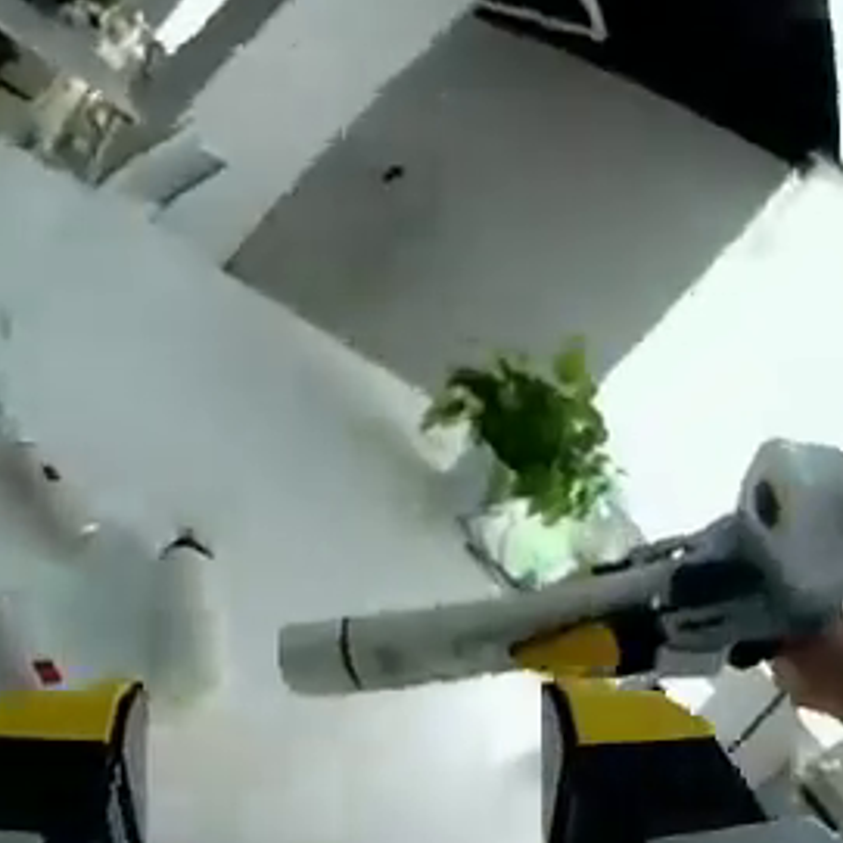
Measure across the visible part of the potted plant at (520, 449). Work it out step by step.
Real size ≈ 30.7 cm
Edge pixels: (499, 356), (536, 516)
Size in the image = √((536 − 499)² + (516 − 356)²) = 164 px
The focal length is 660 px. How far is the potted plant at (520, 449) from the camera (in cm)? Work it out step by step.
Depth = focal length × real size / size in the image = 660 × 30.7 / 164 = 123.5 cm
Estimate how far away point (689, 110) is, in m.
2.713
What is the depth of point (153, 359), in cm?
76.4
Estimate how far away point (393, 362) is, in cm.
315.7
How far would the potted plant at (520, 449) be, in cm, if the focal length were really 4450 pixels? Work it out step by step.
Depth = focal length × real size / size in the image = 4450 × 30.7 / 164 = 833.0 cm
